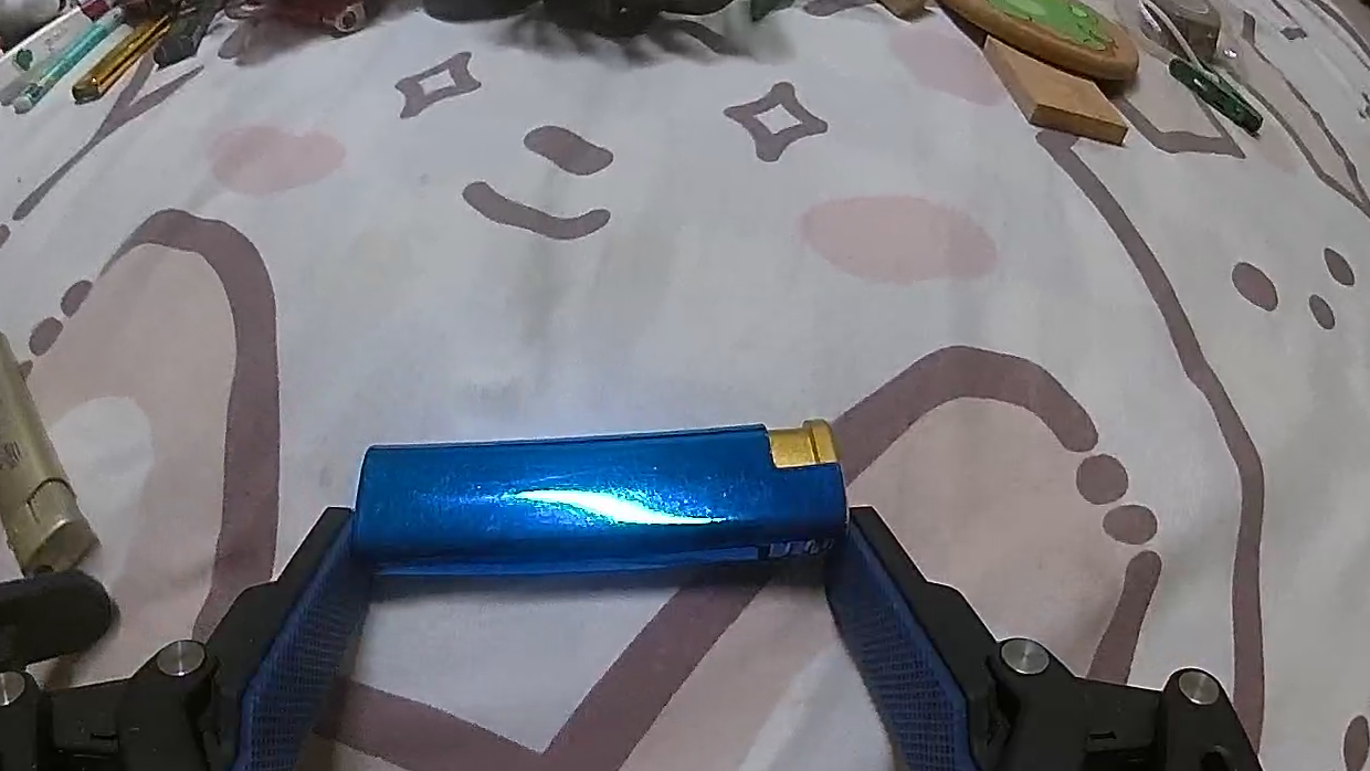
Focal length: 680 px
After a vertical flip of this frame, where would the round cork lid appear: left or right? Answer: Right.
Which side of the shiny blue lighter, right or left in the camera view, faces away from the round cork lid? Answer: Left.
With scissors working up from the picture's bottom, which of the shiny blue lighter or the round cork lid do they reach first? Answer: The shiny blue lighter.
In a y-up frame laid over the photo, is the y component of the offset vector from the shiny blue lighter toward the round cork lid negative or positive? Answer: Positive.
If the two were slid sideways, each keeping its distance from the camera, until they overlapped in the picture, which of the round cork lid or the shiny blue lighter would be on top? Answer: The shiny blue lighter.
